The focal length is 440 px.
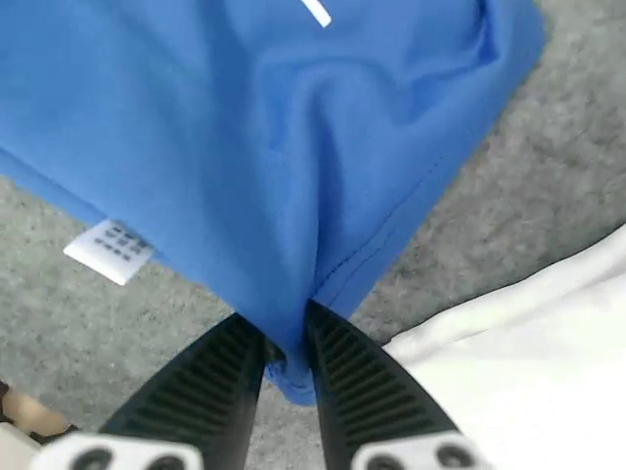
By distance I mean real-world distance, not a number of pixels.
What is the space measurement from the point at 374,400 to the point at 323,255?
0.250ft

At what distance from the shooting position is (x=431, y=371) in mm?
182

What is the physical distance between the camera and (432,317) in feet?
0.635

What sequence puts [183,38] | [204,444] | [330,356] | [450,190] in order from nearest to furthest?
[204,444]
[330,356]
[183,38]
[450,190]

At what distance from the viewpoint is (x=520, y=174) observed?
6.77 inches

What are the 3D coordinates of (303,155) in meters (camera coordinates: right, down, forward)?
(-0.006, -0.027, 0.149)

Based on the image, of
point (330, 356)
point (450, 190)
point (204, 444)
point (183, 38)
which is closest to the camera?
point (204, 444)

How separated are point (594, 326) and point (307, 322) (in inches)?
4.92

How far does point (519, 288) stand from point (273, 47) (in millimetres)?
136

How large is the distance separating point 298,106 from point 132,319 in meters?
0.121

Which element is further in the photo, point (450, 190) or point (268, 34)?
point (450, 190)

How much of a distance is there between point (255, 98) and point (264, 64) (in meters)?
0.011

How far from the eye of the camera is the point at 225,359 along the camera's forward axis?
10.2 cm

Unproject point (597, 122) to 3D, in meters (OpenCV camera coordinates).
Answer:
(0.102, -0.042, 0.164)

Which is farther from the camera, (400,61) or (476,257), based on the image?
(476,257)

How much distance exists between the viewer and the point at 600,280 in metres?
0.173

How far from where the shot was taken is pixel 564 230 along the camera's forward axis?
0.596 feet

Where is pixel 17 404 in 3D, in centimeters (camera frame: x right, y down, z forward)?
(-15.0, 8.3, 21.6)

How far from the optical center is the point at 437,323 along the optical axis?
0.624 feet

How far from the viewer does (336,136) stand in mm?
150

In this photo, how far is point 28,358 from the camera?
0.203 m

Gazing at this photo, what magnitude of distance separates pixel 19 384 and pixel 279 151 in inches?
6.77
